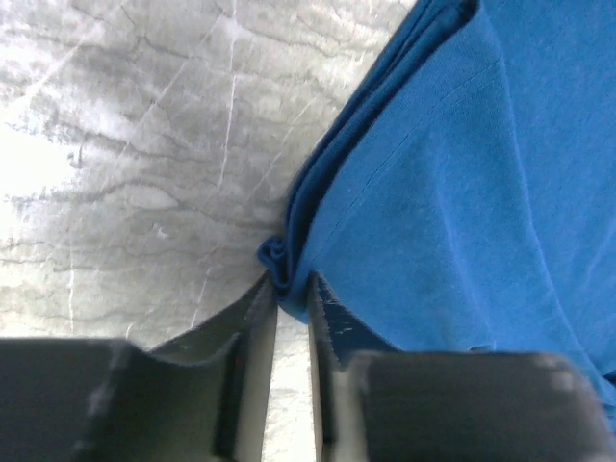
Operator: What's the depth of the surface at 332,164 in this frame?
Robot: 5.3 inches
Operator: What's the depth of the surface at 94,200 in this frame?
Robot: 4.4 inches
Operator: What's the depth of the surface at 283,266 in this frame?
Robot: 5.8 inches
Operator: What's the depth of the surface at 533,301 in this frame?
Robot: 8.9 inches
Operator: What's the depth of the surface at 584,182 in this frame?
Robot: 7.8 inches
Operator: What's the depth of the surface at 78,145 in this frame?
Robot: 4.1 inches
